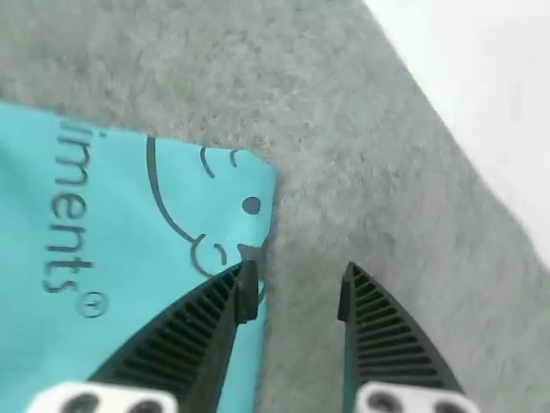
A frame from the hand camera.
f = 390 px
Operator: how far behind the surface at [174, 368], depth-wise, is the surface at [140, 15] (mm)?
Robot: 118 mm.
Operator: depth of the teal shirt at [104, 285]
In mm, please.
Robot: 173 mm.
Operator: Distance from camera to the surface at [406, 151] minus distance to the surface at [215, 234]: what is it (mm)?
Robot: 65 mm.
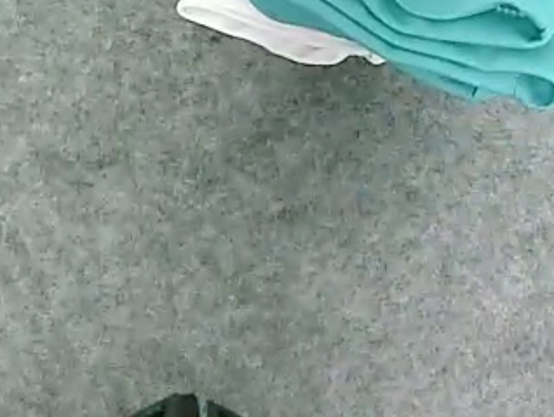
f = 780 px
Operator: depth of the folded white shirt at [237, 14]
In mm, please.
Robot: 255 mm.
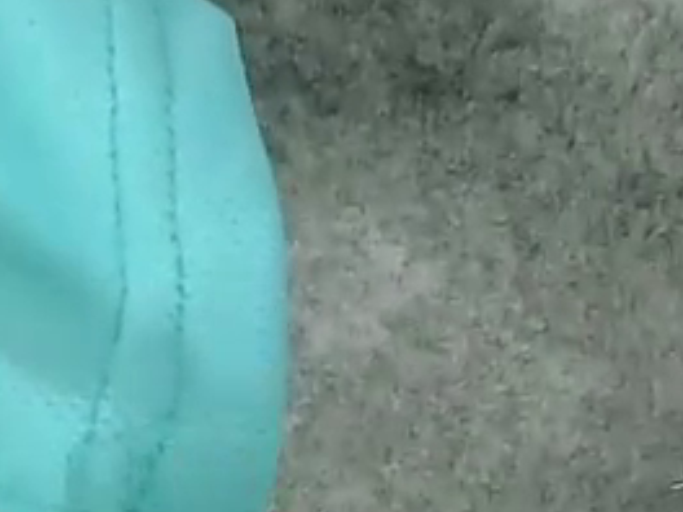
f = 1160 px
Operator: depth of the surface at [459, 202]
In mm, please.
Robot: 257 mm.
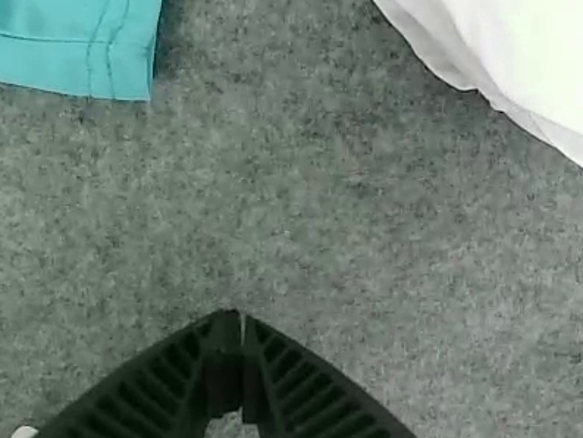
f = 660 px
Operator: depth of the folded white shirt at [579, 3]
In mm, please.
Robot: 224 mm.
